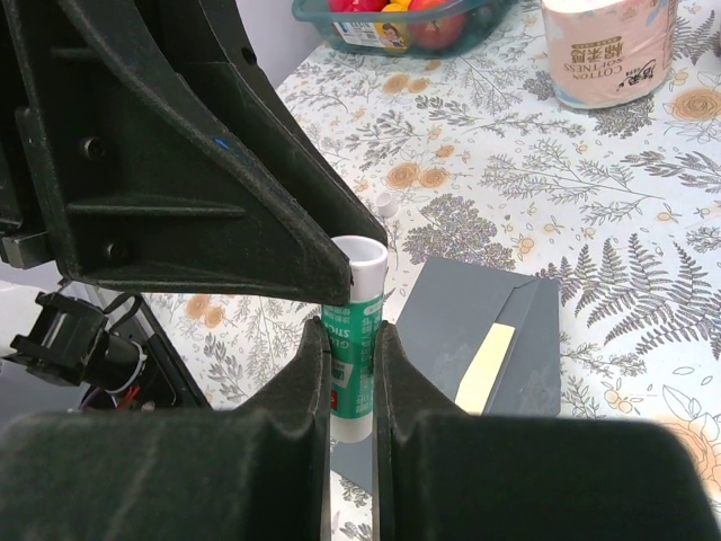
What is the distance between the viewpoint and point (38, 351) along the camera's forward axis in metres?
0.422

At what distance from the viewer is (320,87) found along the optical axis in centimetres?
70.6

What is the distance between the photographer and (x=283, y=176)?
13.9 cm

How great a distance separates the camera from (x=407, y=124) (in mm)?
566

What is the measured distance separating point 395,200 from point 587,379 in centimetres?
27.4

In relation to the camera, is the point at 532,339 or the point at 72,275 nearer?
the point at 72,275

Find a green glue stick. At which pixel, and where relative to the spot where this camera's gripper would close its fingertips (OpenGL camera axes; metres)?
[358, 344], offset (0.001, -0.001, 0.017)

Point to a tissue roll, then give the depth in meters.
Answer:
(608, 45), 0.384 meters

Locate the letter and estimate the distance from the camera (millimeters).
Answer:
[487, 366], 360 millimeters

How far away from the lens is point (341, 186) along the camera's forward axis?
0.138 meters

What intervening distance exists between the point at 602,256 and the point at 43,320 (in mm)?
521

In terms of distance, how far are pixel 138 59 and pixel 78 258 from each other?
5.7 cm

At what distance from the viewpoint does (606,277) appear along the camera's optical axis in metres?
0.358

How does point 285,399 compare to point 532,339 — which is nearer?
point 285,399

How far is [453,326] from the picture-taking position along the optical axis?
1.292ft

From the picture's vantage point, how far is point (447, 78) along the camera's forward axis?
0.577 meters

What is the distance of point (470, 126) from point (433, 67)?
14.7 cm

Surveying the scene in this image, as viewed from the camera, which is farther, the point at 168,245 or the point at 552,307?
the point at 552,307

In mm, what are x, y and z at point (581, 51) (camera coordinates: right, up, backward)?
(200, 203, -397)

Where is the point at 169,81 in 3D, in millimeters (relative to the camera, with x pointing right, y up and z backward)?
(-48, 48, -110)
